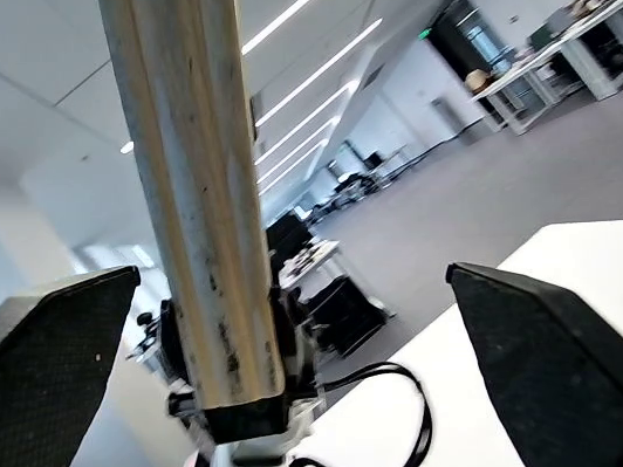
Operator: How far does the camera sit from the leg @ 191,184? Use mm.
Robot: 143
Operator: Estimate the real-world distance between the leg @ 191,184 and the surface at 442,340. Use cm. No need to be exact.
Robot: 59
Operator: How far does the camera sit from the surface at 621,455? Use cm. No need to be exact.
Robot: 5
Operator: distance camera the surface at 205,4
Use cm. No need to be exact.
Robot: 12
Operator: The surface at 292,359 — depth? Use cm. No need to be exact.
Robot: 22
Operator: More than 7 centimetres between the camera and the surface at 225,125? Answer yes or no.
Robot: yes
